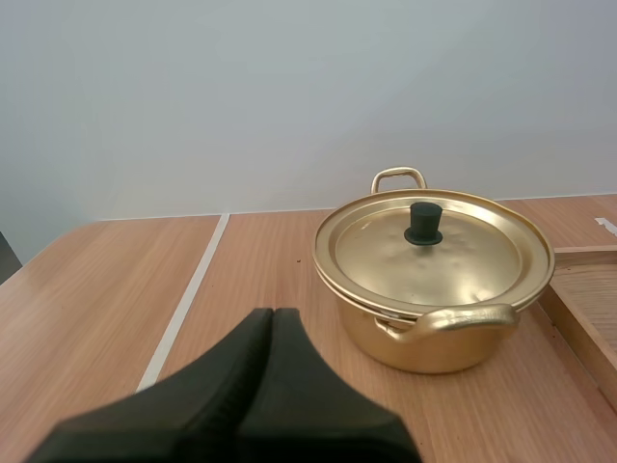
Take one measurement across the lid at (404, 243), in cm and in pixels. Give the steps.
Actual size: about 16.9 cm
Endpoints: (332, 214), (535, 297)
Size in pixels = sqrt((535 - 332)^2 + (297 - 214)^2) = 219 px
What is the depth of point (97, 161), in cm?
47.6
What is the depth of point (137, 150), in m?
0.467
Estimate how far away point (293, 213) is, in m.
0.495
